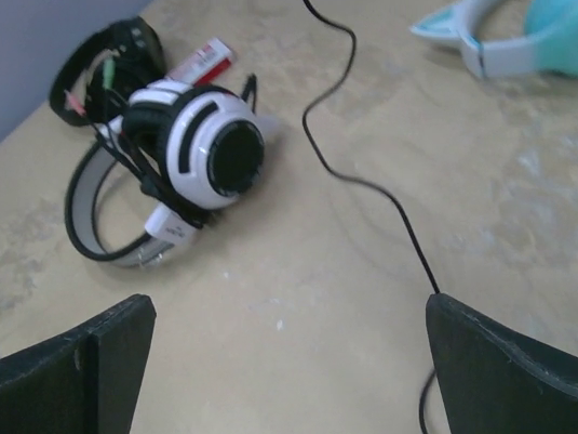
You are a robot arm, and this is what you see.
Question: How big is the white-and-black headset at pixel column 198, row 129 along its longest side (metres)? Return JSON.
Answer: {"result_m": 0.239}

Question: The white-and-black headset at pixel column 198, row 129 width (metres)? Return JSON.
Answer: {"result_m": 0.118}

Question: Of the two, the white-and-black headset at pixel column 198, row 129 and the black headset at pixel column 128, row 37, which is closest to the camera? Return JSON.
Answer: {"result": "white-and-black headset"}

